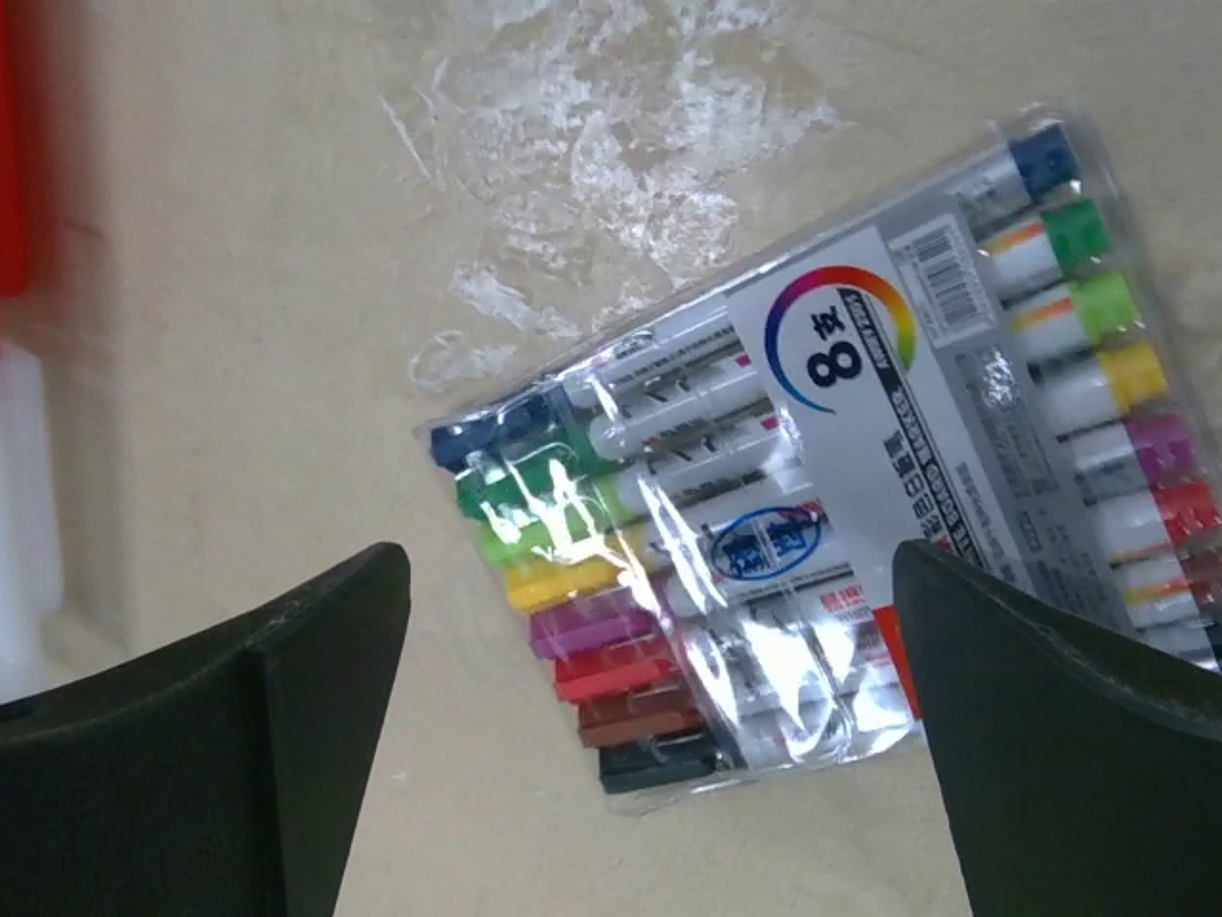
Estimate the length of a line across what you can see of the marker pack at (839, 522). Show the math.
Actual span ~ 14.0 cm
Endpoints: (538, 656), (1180, 371)
Span in pixels = sqrt((1180 - 538)**2 + (656 - 371)**2) = 702 px
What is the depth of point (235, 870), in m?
0.089
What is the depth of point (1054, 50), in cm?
12.7
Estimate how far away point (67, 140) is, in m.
0.221
